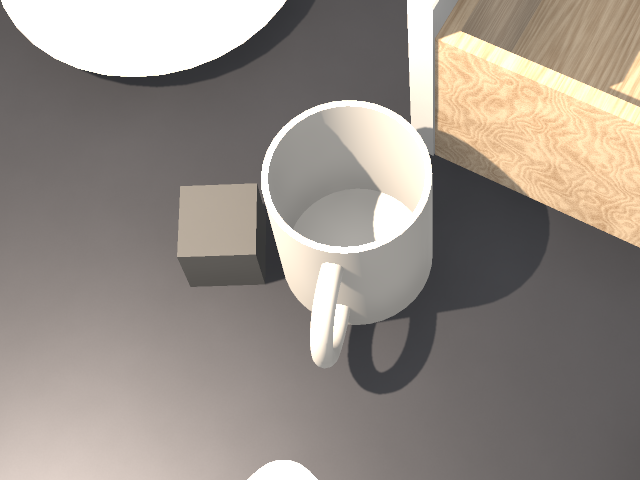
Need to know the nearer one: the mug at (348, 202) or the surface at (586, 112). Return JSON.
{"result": "surface at (586, 112)"}
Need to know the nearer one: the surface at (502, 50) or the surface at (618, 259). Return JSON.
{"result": "surface at (502, 50)"}
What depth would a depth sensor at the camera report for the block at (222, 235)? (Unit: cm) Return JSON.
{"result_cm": 61.7}
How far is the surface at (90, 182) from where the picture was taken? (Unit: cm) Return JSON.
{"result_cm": 67.6}
